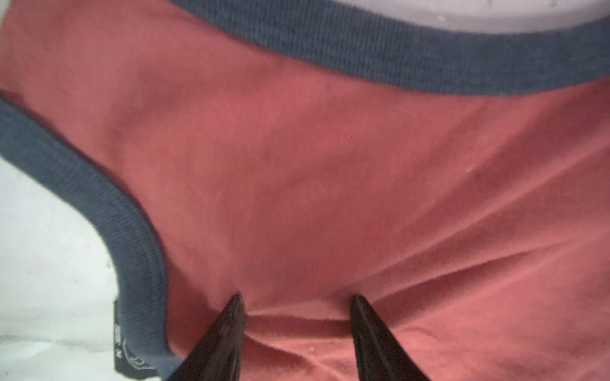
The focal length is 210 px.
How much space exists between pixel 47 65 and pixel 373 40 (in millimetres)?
100

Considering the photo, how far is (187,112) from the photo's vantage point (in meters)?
0.072

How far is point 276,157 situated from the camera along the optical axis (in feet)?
0.259

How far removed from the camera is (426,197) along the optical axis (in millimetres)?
80

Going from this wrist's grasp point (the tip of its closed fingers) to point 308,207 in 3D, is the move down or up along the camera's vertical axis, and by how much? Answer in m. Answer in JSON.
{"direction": "up", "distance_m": 0.044}

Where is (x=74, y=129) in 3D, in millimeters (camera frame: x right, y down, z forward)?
(-77, -19, 72)

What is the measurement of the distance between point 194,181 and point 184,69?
0.035 metres

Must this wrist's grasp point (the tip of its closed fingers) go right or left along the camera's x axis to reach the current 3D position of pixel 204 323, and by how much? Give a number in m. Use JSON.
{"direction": "left", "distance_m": 0.042}

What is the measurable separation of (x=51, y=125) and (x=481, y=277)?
0.547ft

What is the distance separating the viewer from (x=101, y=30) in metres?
0.063

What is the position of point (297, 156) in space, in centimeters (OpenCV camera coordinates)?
(-0.1, -1.1, 7.9)

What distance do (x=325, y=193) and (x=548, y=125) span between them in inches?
2.98

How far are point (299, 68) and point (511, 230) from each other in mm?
95

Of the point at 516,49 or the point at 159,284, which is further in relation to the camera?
the point at 159,284

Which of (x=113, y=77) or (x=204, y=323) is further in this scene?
(x=204, y=323)

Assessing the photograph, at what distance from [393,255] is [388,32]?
0.074 m

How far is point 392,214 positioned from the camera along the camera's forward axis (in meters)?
0.083

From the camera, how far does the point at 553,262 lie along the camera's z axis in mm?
84

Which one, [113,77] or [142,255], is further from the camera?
[142,255]

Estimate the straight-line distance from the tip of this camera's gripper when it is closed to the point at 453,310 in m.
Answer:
0.068

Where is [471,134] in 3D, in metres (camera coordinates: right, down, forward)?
(0.059, -0.017, 0.073)

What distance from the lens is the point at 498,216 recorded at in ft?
0.262

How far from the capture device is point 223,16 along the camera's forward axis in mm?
64

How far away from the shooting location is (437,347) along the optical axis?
0.101 meters

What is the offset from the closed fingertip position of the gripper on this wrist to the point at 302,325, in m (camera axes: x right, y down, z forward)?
(0.002, 0.007, 0.002)
